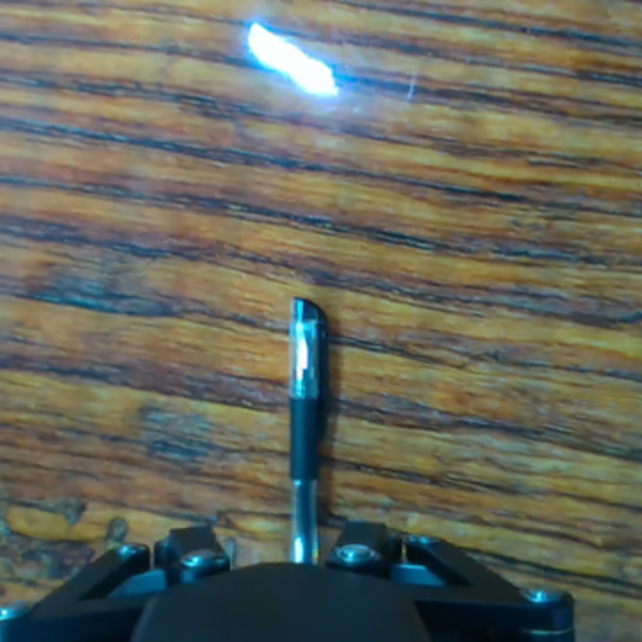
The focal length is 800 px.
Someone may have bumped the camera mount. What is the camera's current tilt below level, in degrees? 88
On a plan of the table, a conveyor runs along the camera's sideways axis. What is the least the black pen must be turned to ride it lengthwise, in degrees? 90
